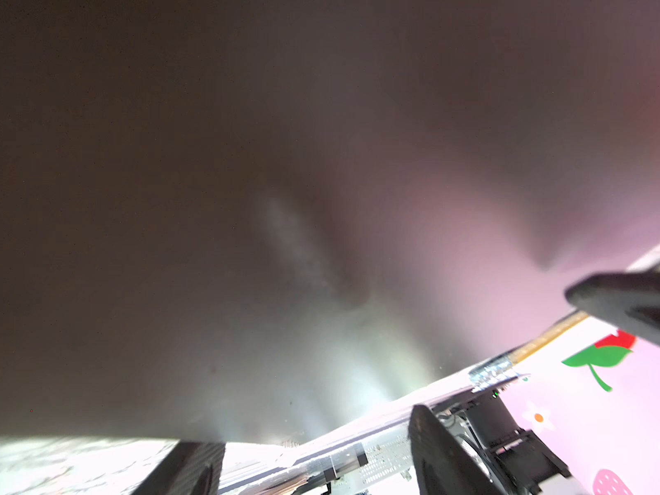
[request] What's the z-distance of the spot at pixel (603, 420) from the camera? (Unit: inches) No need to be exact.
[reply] 21
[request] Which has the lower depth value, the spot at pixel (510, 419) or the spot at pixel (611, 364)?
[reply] spot at pixel (510, 419)
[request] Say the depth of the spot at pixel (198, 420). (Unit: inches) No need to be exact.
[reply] 3
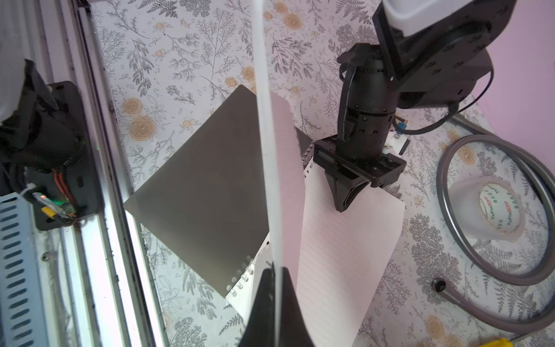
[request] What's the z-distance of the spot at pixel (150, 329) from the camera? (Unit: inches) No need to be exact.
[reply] 10
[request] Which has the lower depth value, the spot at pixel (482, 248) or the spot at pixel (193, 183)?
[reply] spot at pixel (193, 183)
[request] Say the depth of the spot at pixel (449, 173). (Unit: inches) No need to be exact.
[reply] 16
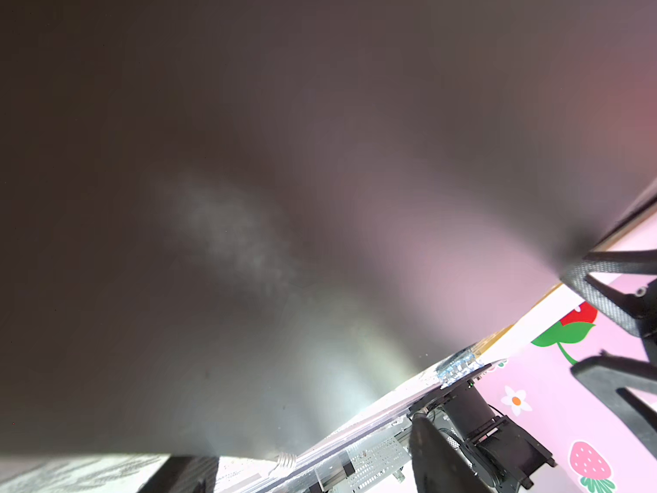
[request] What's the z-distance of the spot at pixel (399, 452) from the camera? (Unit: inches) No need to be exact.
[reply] 31
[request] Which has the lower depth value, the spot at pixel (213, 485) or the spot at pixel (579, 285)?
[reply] spot at pixel (213, 485)
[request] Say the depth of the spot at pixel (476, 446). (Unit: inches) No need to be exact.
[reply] 16
